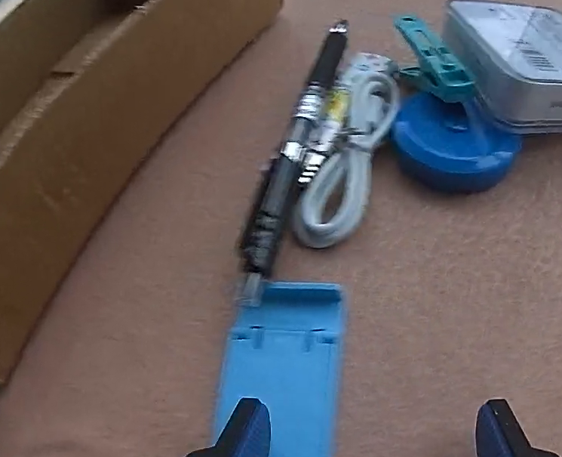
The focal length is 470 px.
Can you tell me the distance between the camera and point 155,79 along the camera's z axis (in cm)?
19.3

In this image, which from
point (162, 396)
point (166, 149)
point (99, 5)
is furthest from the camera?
point (99, 5)

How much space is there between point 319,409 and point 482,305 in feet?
0.20

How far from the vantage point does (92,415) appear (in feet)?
0.50

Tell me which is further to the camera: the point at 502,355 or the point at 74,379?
the point at 74,379

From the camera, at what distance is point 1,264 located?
5.97 inches

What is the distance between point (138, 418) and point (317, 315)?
7.2 centimetres

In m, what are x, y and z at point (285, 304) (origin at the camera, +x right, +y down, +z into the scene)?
(0.001, 0.025, 0.153)

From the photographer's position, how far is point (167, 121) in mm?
213

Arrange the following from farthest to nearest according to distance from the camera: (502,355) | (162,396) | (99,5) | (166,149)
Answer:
(99,5), (166,149), (162,396), (502,355)

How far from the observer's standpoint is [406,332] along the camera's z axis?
0.14 m

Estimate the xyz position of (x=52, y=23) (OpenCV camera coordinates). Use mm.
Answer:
(-172, -151, 288)

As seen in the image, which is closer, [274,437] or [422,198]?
[274,437]

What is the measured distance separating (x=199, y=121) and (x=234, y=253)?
81mm

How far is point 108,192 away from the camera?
0.641ft

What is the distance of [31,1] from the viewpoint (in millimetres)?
267

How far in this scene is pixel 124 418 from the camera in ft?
0.48

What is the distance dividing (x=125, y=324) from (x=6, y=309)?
0.168 feet

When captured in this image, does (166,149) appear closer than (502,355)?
No

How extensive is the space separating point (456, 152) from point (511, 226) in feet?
0.11

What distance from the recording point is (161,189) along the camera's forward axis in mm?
202

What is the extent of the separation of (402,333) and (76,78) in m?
0.15

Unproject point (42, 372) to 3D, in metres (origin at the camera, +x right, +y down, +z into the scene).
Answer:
(-0.101, 0.054, 0.167)
